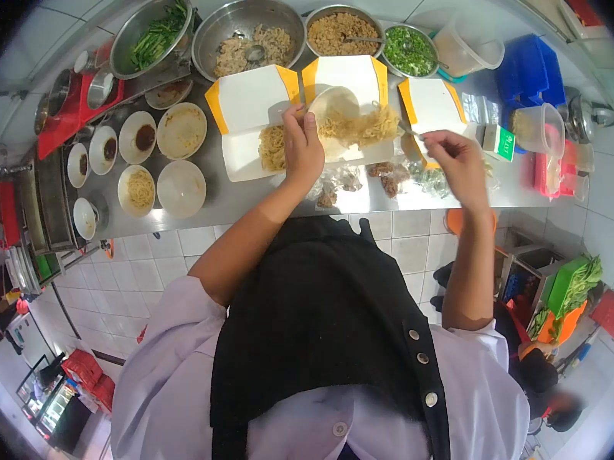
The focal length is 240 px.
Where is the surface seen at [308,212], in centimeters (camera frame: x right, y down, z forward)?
(0.4, -4.9, 64.2)

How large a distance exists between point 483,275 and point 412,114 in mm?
441

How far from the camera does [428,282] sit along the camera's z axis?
1.689m

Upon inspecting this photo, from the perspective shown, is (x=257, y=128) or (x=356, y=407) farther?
(x=257, y=128)

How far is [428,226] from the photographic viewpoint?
59.97 inches

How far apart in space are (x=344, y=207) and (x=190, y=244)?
1.312m

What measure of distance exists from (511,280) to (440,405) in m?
1.442

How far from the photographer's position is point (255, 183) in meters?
0.605

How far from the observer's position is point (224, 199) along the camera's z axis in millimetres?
623

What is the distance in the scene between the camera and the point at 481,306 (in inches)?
12.48

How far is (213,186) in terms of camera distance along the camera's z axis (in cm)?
61.6

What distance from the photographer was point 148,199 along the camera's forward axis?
584 millimetres

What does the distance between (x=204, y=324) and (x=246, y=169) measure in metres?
0.420

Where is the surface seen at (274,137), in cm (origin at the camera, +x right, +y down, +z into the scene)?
(-8.0, -22.8, 54.9)

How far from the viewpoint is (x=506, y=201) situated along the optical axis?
2.426 feet

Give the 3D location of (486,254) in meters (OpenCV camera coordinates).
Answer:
(0.293, 0.037, 0.303)

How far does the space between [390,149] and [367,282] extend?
0.389 meters

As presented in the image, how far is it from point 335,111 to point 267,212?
271 mm

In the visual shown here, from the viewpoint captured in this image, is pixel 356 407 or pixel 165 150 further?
pixel 165 150

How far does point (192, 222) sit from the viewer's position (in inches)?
25.38
